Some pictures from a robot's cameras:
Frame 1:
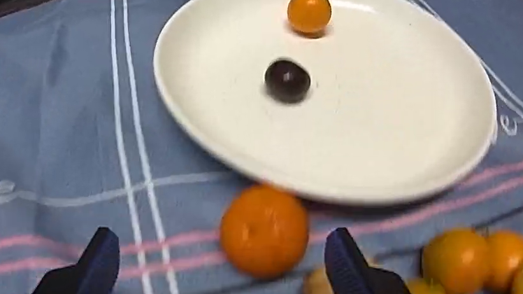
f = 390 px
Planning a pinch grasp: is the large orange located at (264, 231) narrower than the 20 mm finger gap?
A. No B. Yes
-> A. No
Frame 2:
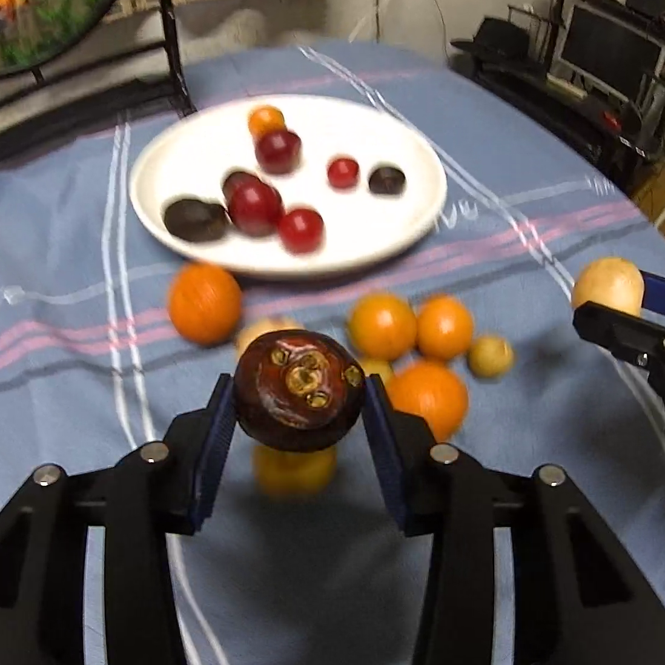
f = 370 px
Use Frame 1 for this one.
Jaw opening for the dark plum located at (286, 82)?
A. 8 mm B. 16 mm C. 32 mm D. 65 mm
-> C. 32 mm
